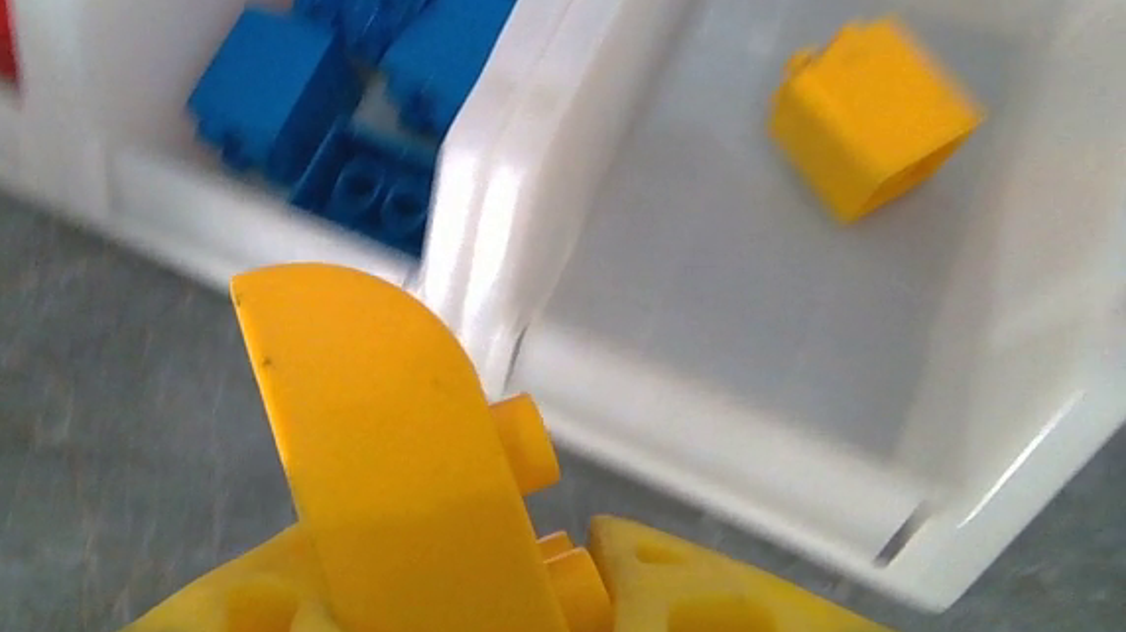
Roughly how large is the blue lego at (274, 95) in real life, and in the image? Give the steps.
True span ≈ 4.9 cm
Edge pixels: (230, 166), (319, 27)
Apparent span = sqrt((319 - 230)^2 + (166 - 27)^2) = 165 px
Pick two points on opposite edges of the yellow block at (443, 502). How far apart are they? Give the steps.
True span ≈ 2.4 cm
Edge pixels: (313, 547), (555, 465)
Apparent span = sqrt((555 - 313)^2 + (547 - 465)^2) = 256 px
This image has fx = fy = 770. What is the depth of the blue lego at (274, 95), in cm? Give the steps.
Depth = focal length * true span / apparent span = 770 * 4.9 / 165 = 22.9 cm
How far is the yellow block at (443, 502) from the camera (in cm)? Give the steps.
Depth = focal length * true span / apparent span = 770 * 2.4 / 256 = 7.2 cm
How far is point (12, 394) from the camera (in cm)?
23.4
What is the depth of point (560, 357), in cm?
17.3
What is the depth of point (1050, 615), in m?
0.184
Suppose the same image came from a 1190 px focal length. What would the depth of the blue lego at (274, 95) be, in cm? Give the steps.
Depth = focal length * true span / apparent span = 1190 * 4.9 / 165 = 35.3 cm
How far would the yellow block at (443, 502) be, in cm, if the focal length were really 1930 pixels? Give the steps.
Depth = focal length * true span / apparent span = 1930 * 2.4 / 256 = 18.1 cm
